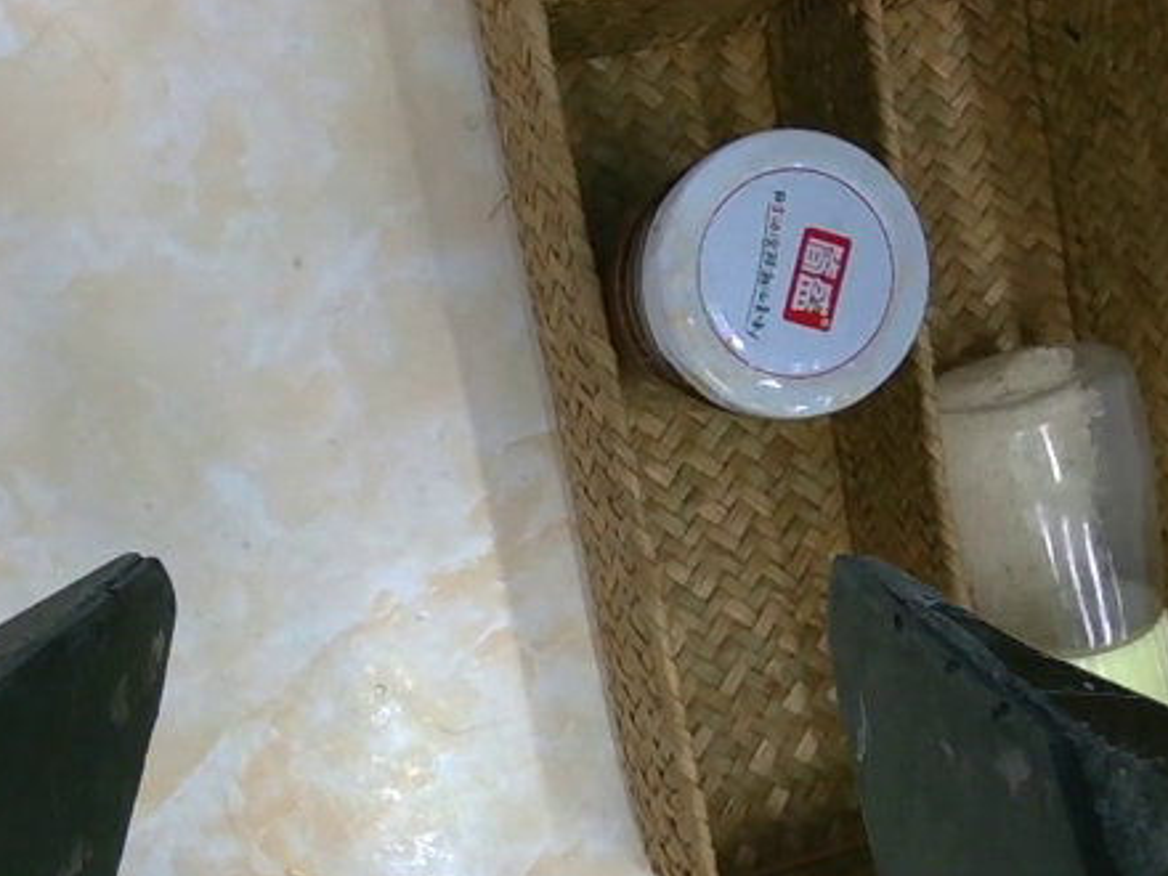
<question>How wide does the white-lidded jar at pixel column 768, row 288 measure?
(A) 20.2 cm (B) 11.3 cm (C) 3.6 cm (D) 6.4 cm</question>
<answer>(D) 6.4 cm</answer>
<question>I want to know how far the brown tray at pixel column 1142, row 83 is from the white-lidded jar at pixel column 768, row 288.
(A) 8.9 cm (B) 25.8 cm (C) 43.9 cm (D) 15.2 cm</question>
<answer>(D) 15.2 cm</answer>
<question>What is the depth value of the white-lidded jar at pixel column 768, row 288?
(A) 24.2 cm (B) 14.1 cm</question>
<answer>(A) 24.2 cm</answer>
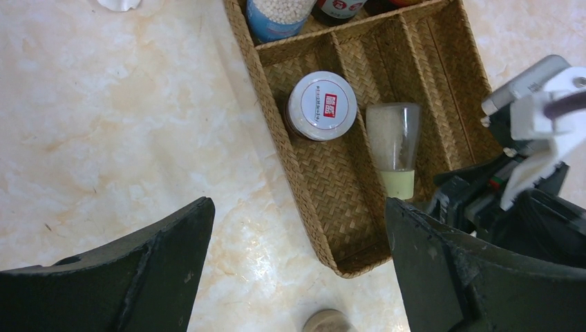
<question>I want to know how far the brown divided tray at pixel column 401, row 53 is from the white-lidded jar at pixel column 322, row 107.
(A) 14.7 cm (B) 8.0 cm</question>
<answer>(A) 14.7 cm</answer>
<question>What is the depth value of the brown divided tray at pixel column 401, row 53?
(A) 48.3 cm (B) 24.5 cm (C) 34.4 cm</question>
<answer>(C) 34.4 cm</answer>
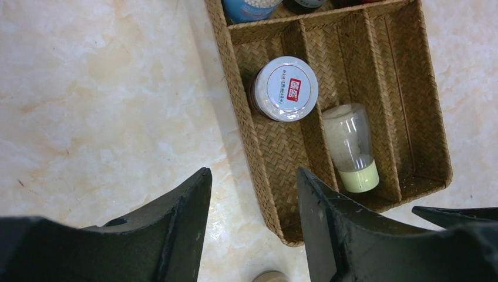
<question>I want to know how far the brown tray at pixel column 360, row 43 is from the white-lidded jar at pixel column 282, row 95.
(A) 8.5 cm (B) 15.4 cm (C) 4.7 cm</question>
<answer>(B) 15.4 cm</answer>
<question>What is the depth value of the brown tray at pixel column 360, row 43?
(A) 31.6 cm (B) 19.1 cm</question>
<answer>(A) 31.6 cm</answer>
